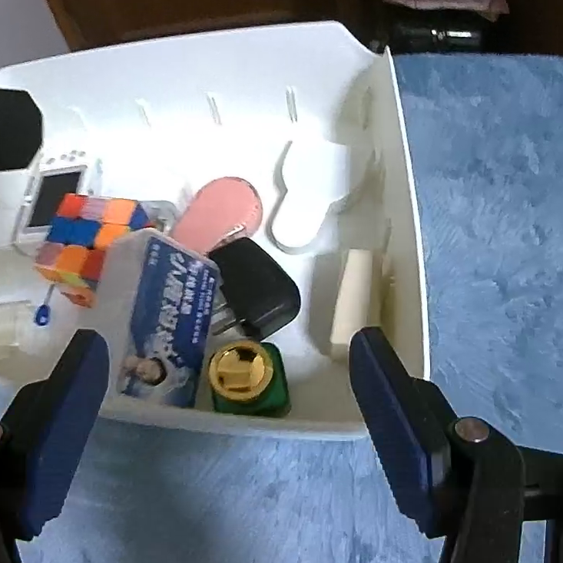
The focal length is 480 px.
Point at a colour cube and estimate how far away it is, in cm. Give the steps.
Location: (84, 223)
Edges: (55, 283), (115, 198)
Size in pixels = sqrt((115 - 55)^2 + (283 - 198)^2) = 104 px
Physical size ≈ 5.9 cm
Depth = focal length * physical size / size in pixels = 480 * 5.9 / 104 = 27.2 cm
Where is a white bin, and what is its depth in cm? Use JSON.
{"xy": [178, 113], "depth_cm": 34.9}
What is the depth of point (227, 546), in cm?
19.1
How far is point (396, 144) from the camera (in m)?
0.224
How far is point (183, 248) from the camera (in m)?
0.237
